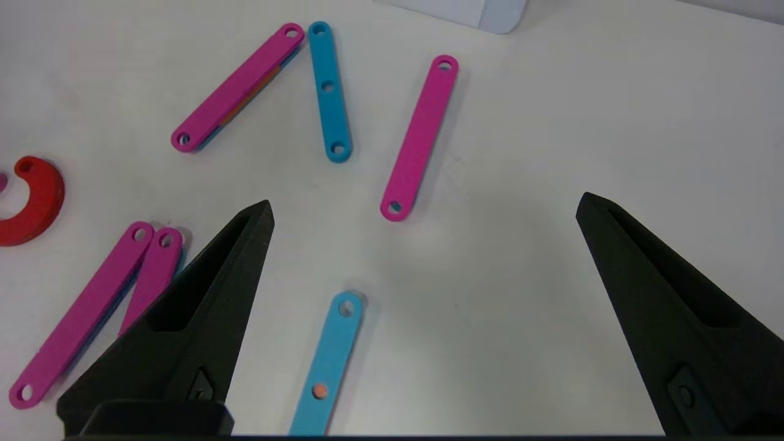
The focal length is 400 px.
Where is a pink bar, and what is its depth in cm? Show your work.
Position in the image: (399, 199)
Edge pixels: (406, 133), (434, 143)
Size in pixels = sqrt((434 - 406)^2 + (143 - 133)^2) = 30 px
Actual size: about 2.0 cm
Distance from the camera = focal length * actual size / size in pixels = 400 * 2.0 / 30 = 26.7 cm
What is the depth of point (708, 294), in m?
0.082
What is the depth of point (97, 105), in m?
0.303
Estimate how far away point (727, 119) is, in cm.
28.0
